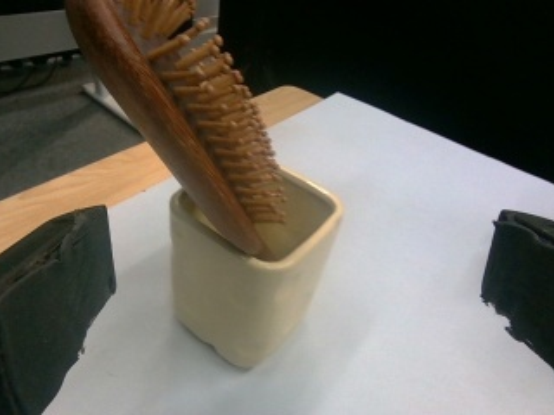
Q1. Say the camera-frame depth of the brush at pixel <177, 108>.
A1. About 11.8 cm.

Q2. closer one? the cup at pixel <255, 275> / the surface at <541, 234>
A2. The surface at <541, 234>.

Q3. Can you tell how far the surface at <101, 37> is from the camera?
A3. About 10.0 cm.

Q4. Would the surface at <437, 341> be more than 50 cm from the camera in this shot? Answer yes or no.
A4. No.

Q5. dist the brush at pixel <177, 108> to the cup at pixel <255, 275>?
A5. About 9.5 cm.

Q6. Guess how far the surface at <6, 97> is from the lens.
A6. About 161.0 cm.

